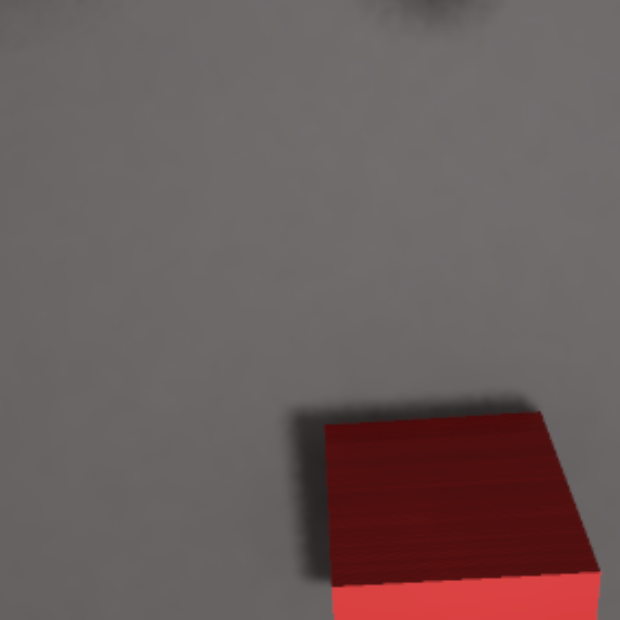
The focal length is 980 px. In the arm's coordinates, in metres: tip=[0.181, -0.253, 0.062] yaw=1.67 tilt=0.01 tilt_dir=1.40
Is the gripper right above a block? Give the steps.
Block: at (458, 588)
Where the gripper would land: (305, 81)
Error right in the picture ≈ 0.028 m
Error up in the picture ≈ -0.084 m
Picture right, in the arm's axes = (cos(yaw), sin(yaw)) = (cos(1.67), sin(1.67)) = (-0.099, 0.995)
Picture up, in the arm's axes = (-sin(yaw), cos(yaw)) = (-0.995, -0.099)
Move = error right · picture right + error up · picture up = 0.028 · (-0.099, 0.995) + (-0.084) · (-0.995, -0.099) = (0.081, 0.036) m
Goal = tip + move = (0.181, -0.253) + (0.081, 0.036) = (0.262, -0.217) m
Distance to move = √(0.081² + 0.036²) = 0.089 m
Lined up (within 0.02 m)? 0.089 ≥ 0.02, so no
